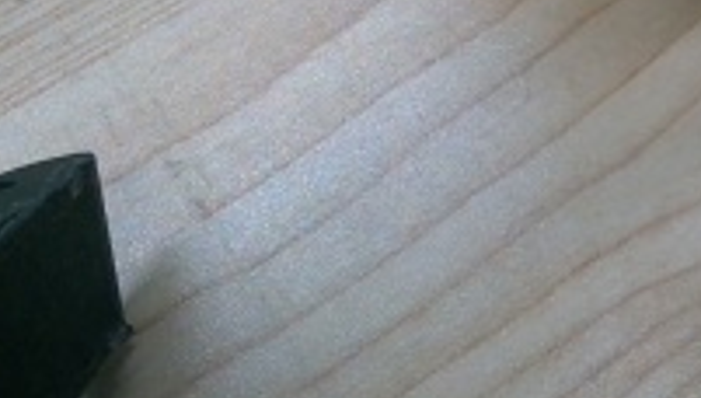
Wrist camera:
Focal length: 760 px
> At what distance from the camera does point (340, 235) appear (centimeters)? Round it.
10 cm
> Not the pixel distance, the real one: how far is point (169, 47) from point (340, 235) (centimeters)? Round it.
4 cm
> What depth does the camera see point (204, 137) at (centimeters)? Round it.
11 cm
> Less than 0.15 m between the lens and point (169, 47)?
yep
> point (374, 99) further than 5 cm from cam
yep
